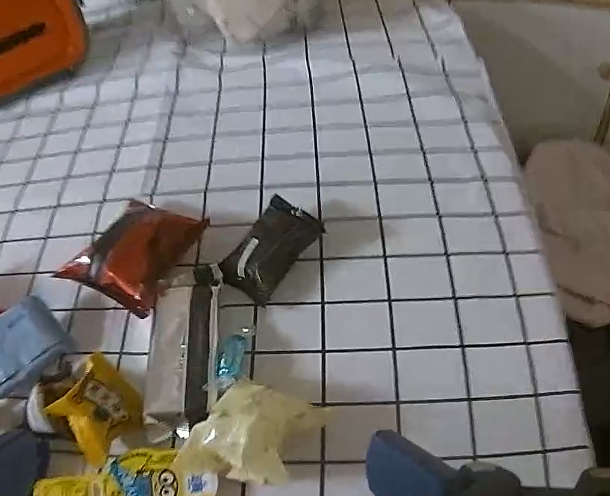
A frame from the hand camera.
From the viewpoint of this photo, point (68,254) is 43.3 cm away.
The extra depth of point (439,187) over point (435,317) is 7.6 cm.
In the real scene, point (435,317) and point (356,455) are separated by 11.1 cm, point to point.
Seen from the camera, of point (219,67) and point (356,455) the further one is point (219,67).
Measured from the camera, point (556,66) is 71.6 cm away.
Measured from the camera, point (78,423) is 30.3 cm away.
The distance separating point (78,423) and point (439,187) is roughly 32.7 cm.
